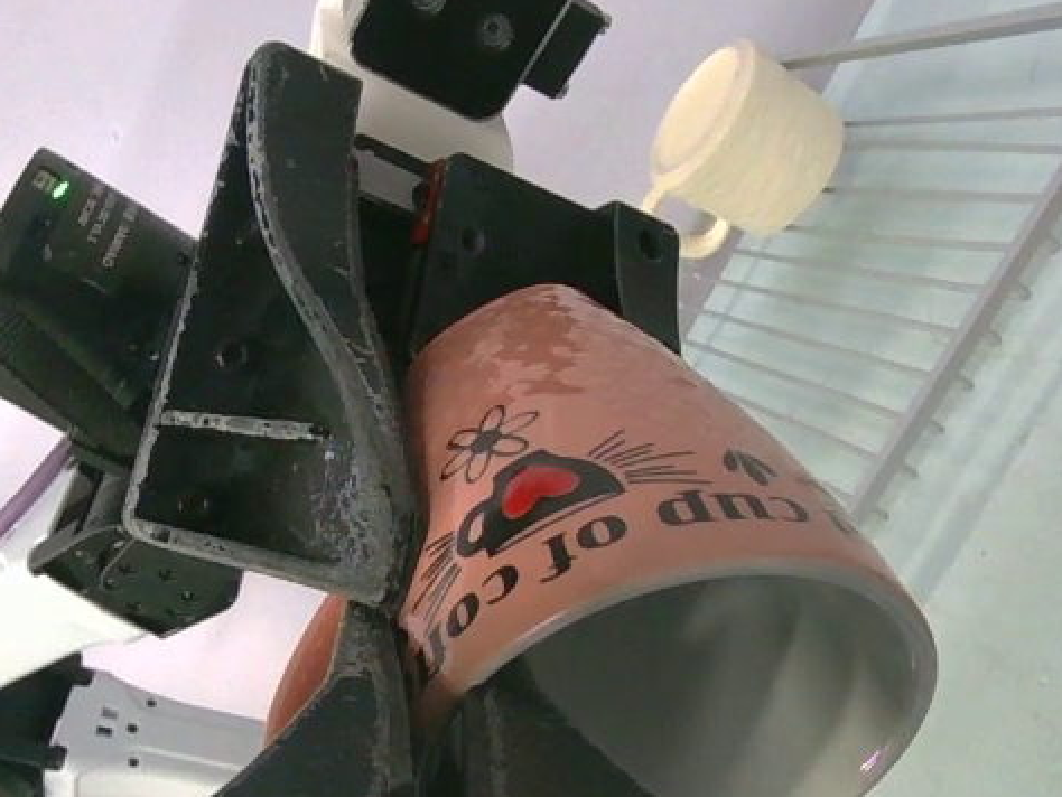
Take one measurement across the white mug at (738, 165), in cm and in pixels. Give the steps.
Real size ≈ 11.4 cm
Edges: (666, 110), (800, 212)
Size in the image = sqrt((800 - 666)^2 + (212 - 110)^2) = 168 px
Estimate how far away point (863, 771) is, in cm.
13.7
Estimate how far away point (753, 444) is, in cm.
12.4
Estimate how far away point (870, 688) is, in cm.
13.4
